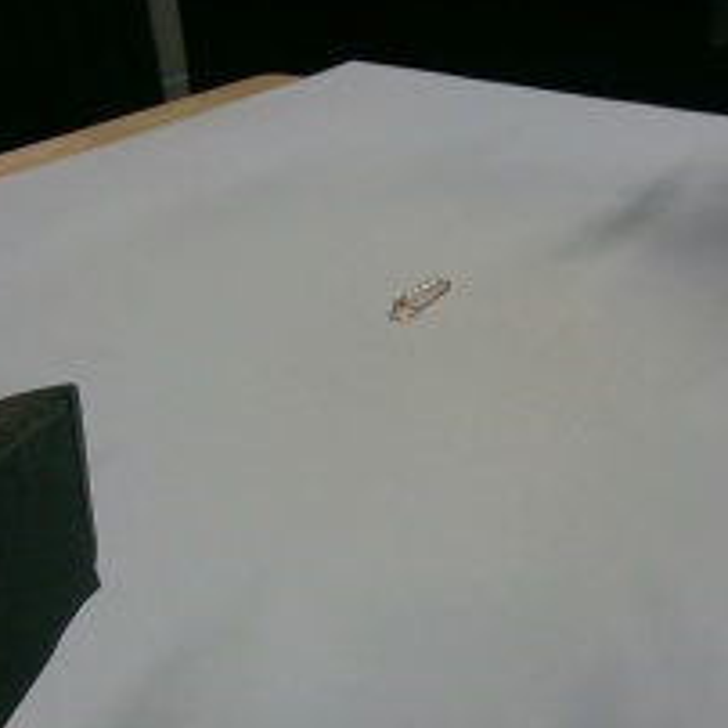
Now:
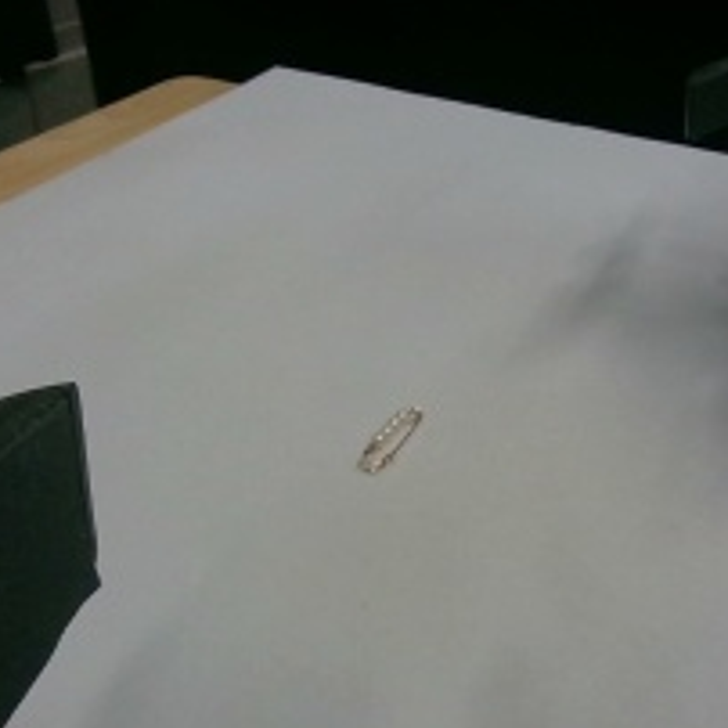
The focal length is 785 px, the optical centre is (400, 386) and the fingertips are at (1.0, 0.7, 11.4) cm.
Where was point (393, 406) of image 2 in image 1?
[424, 276]
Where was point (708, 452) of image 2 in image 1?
out of view
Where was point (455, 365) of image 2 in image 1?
[489, 256]
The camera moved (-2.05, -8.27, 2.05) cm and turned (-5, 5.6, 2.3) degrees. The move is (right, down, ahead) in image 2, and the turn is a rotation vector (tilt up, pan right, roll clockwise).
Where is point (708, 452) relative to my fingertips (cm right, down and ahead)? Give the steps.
Match in image 1: out of view, so can't triangulate
Estimated depth ≈ 30.4 cm
Right of the camera = (x - centre x) · depth / focal length = (708 - 400) · 30.4 / 785 = 11.9 cm
Down from the camera = (y - centre y) · depth / focal length = (452 - 386) · 30.4 / 785 = 2.6 cm
Offset = (right, down, depth) - fingertips = (11.9, 2.6, 30.4) - (1.0, 0.7, 11.4) = (10.9, 1.9, 19.0) cm
Would closing now pinch that exact spot? no
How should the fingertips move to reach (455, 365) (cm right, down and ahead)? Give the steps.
Match in image 1: (489, 256)
Lens distortion: small
Without the rotation = (489, 256) rotated by (5, -5.6, -2.3) degrees = (406, 183)
Parallax in y = 183 - 365 = -182 px
Pixels from centre = 183 - 386 = -203 px
Depth = (focal length · move down - pixels from centre · move ahead) / parallax = (785 · (-8.27) - (-203) · 2.05) / (-182) = (-6491.95 - (-416.15)) / (-182) = -6075.8 / (-182) = 33.4 cm
Right of the camera = (x - centre x) · depth / focal length = (455 - 400) · 33.4 / 785 = 2.3 cm
Down from the camera = (y - centre y) · depth / focal length = (365 - 386) · 33.4 / 785 = -0.9 cm
Offset = (right, down, depth) - fingertips = (2.3, -0.9, 33.4) - (1.0, 0.7, 11.4) = (1.3, -1.6, 22.0) cm
Would closing now pinch that exact spot? no
